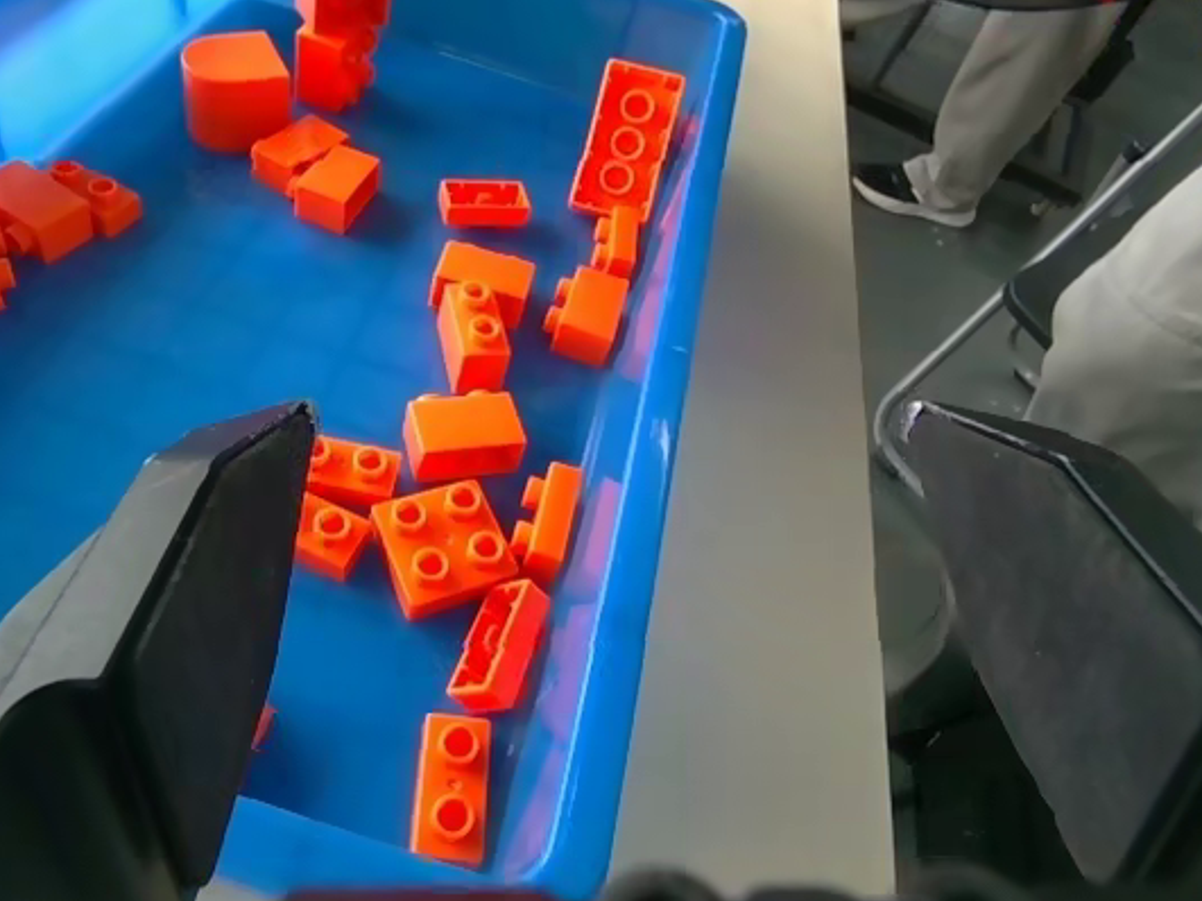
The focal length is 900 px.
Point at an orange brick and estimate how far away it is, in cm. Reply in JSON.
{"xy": [462, 433], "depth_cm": 24.0}
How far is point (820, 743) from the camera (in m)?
0.223
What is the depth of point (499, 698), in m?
0.199
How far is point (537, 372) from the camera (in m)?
0.280
